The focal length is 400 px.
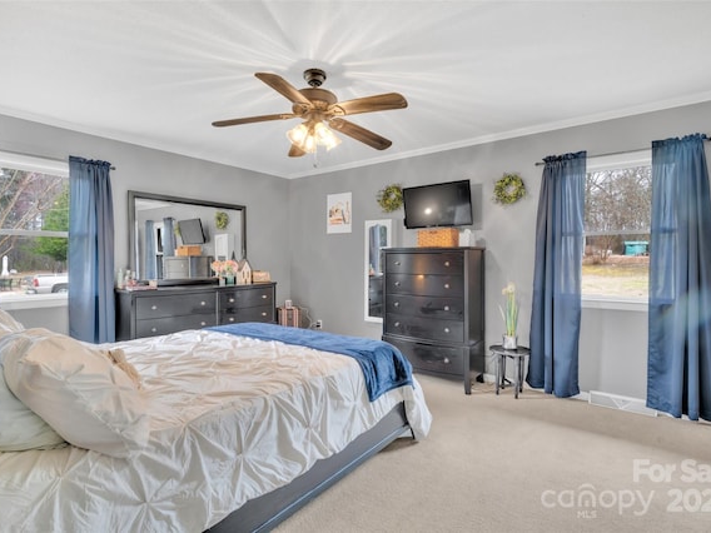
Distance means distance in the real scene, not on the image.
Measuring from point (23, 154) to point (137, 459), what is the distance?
3.50m

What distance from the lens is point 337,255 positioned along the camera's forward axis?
18.1 ft

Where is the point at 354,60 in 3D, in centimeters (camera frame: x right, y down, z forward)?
(0, -133, 256)

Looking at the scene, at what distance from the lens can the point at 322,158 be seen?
514 centimetres

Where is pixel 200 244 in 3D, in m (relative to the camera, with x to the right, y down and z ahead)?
(-1.92, -0.27, 4.97)

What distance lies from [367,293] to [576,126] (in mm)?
2974

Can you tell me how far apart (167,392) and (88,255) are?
8.82ft

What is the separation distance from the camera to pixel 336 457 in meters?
2.25

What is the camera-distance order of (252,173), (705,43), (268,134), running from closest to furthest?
(705,43), (268,134), (252,173)

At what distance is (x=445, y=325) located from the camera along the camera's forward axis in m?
4.02

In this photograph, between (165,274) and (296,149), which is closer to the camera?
(296,149)

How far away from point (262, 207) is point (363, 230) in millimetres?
1531

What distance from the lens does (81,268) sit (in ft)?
12.6

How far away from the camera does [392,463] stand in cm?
253

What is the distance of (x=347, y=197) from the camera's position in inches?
212

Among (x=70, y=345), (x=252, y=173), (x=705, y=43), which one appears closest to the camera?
(x=70, y=345)

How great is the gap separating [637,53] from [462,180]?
197 centimetres

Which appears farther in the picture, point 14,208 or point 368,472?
point 14,208

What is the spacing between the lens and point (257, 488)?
174cm

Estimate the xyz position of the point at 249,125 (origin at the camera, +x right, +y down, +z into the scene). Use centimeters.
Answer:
(-102, -137, 387)

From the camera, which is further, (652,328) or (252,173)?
(252,173)

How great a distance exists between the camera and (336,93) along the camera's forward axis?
3.06 metres

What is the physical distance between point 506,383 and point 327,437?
2637mm
